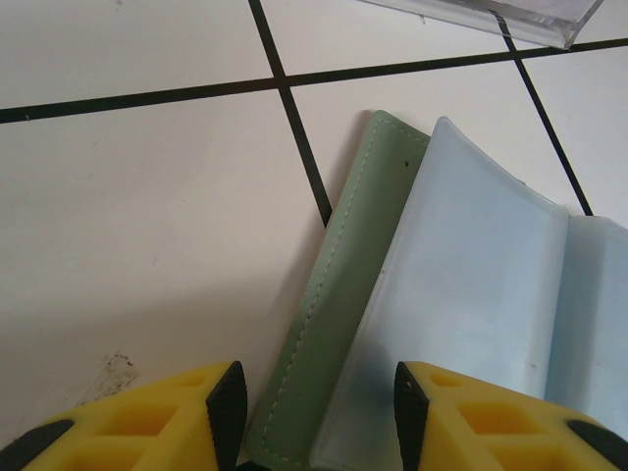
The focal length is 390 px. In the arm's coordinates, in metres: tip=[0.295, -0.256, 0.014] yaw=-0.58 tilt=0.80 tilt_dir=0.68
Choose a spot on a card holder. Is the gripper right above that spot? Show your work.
Card holder: pixel (329, 295)
Spot straight below the gripper: (312, 378)
Gap right in the image ≈ 0.005 m
Gap up in the image ≈ 0.022 m
Image right, in the arm's axes = (cos(yaw), sin(yaw)) = (cos(-0.58), sin(-0.58)) = (0.836, -0.548)
Image up, in the arm's axes = (-sin(yaw), cos(yaw)) = (0.548, 0.836)
Move = gap right × image right + gap up × image up = 0.005 × (0.836, -0.548) + 0.022 × (0.548, 0.836) = (0.016, 0.016) m
Target = tip + move = (0.295, -0.256) + (0.016, 0.016) = (0.311, -0.240) m
Distance to move = √(0.016² + 0.016²) = 0.023 m
Lined up (within 0.02 m)? 0.023 ≥ 0.02, so no
